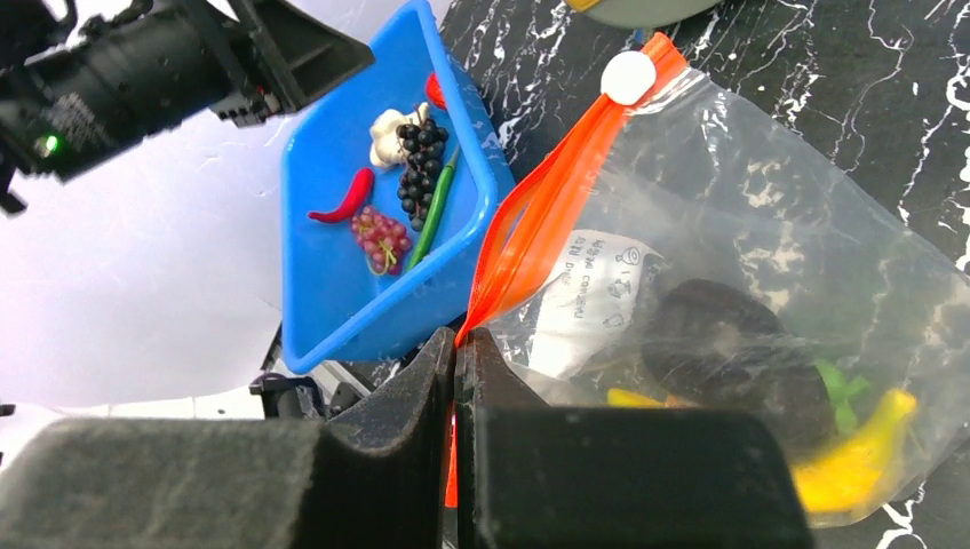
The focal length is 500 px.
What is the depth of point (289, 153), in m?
0.709
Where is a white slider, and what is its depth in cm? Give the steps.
Location: (629, 77)
Edges: (608, 96), (648, 56)
Apparent size = √((648 - 608)² + (96 - 56)²) = 57 px
Real size ≈ 1.7 cm
Depth = focal length · real size / apparent size = 500 · 1.7 / 57 = 14.9 cm
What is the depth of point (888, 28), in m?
0.363
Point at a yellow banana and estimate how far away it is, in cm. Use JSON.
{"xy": [852, 463], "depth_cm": 28.9}
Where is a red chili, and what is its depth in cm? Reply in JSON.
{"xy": [358, 192], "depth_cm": 73.0}
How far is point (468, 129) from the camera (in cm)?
44.8
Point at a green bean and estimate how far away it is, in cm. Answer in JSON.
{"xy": [432, 213], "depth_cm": 61.8}
